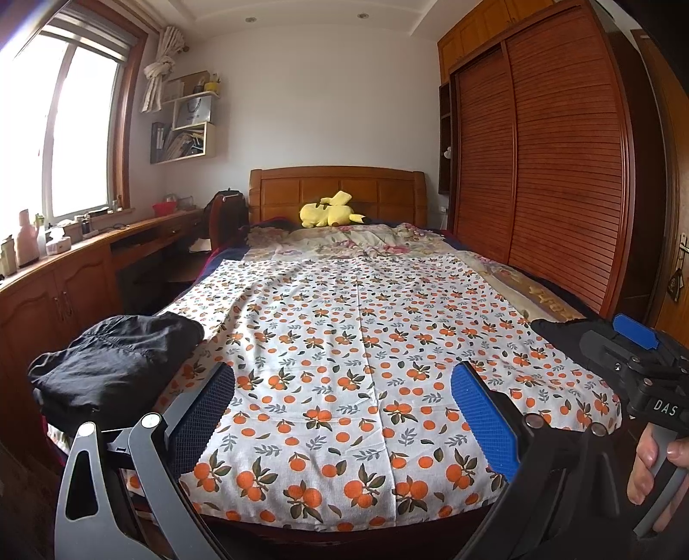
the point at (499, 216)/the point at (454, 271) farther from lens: the point at (499, 216)
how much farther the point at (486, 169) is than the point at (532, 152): 0.46 meters
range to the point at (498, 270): 1.00 meters
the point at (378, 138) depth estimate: 2.01 meters
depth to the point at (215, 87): 1.57 meters
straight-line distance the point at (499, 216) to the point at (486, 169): 0.34 meters
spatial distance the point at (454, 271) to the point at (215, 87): 2.34 meters
